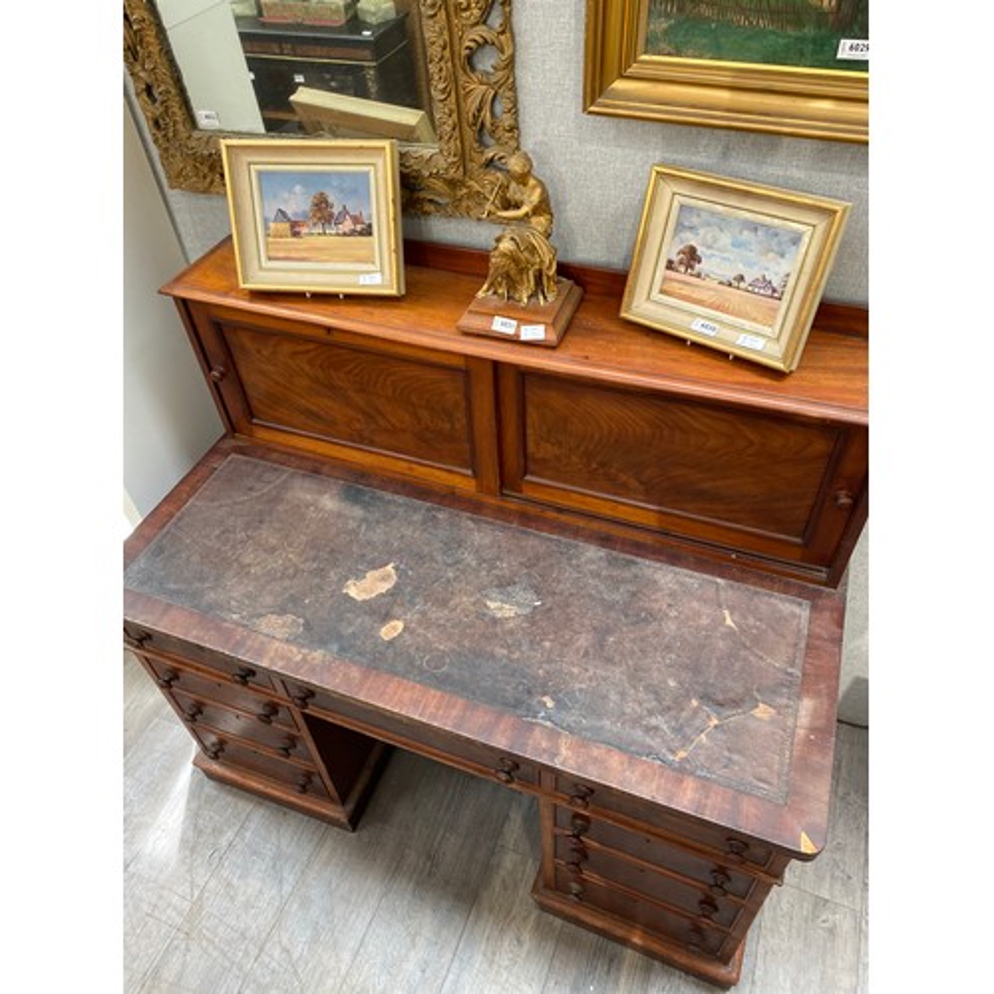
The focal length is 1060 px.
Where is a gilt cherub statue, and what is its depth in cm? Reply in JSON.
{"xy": [521, 263], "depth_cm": 179.8}
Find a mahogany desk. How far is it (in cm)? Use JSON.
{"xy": [519, 583], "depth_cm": 192.0}
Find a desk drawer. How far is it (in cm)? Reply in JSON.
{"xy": [418, 738], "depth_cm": 189.9}
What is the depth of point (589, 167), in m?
1.784
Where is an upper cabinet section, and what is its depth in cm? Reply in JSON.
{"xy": [551, 410], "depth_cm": 186.9}
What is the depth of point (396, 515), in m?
2.048
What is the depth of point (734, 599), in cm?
187.1
